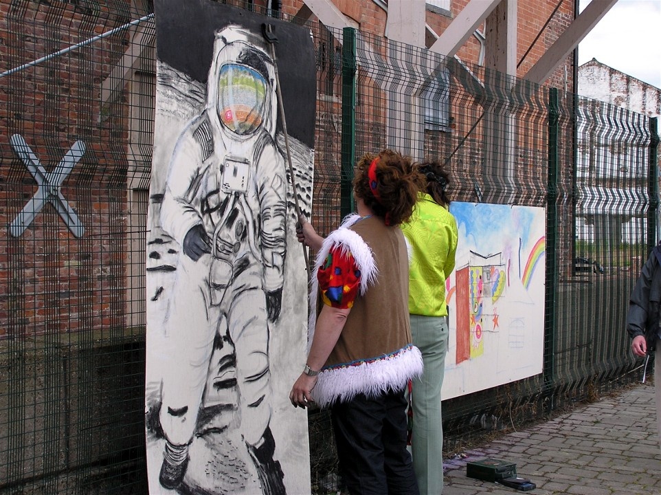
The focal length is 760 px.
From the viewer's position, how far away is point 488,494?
4926 millimetres

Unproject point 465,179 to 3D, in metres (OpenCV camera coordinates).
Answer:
(1.06, -0.54, 5.99)

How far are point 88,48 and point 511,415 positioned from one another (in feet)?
15.3

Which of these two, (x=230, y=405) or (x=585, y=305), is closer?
(x=230, y=405)

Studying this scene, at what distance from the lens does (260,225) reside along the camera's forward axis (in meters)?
4.07

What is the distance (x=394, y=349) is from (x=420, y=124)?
2.44 meters

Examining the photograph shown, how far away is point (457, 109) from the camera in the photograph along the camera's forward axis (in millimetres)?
5992

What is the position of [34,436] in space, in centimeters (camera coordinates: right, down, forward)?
(-136, 87, 352)

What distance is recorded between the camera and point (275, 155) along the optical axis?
162 inches

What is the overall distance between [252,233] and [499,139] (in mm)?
3071

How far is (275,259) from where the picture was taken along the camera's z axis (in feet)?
13.6

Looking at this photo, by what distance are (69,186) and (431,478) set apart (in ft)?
8.15

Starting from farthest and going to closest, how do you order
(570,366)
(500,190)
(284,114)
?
(570,366) → (500,190) → (284,114)

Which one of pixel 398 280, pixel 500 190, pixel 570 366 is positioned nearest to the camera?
pixel 398 280

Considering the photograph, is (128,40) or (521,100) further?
(521,100)

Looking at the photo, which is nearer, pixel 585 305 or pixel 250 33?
pixel 250 33

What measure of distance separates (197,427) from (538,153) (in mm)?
4373

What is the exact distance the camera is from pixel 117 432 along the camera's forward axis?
3.86 meters

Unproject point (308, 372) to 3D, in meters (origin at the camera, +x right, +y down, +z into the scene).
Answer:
(-0.10, 0.55, 3.36)

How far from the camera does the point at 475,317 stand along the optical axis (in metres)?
5.88

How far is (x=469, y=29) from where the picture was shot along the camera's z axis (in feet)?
20.5

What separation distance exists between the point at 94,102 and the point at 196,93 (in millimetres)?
488

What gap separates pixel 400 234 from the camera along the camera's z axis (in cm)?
365
